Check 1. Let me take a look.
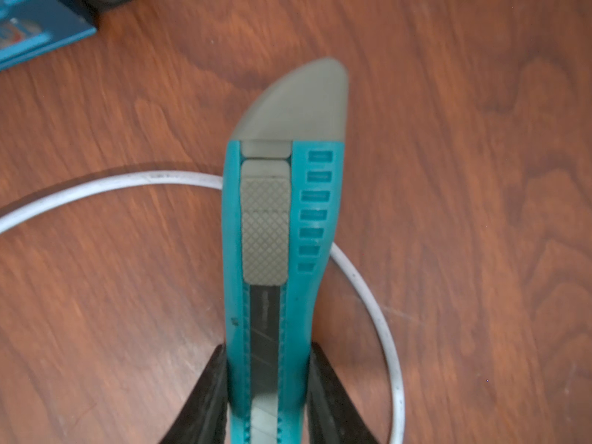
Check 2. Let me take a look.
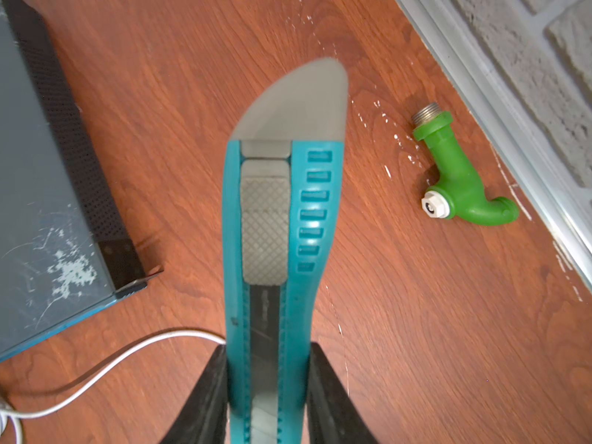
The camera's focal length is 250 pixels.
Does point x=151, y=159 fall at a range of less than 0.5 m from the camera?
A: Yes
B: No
A: Yes
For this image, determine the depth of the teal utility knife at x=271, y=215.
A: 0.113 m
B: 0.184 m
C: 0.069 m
C: 0.069 m
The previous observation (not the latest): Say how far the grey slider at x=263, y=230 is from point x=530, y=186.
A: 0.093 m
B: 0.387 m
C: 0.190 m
A: 0.093 m
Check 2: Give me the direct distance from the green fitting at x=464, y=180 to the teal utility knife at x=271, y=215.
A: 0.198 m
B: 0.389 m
A: 0.198 m
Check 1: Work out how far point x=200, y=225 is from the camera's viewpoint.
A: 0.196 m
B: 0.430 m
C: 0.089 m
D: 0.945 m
C: 0.089 m
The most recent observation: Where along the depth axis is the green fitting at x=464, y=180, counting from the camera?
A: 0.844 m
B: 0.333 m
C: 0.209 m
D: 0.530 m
C: 0.209 m
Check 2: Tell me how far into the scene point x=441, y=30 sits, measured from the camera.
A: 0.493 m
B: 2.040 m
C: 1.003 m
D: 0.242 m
D: 0.242 m
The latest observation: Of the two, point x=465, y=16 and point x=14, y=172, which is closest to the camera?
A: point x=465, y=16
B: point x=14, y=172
B: point x=14, y=172
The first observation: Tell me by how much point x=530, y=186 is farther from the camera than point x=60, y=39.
0.021 m.
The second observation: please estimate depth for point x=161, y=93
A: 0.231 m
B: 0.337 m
A: 0.231 m
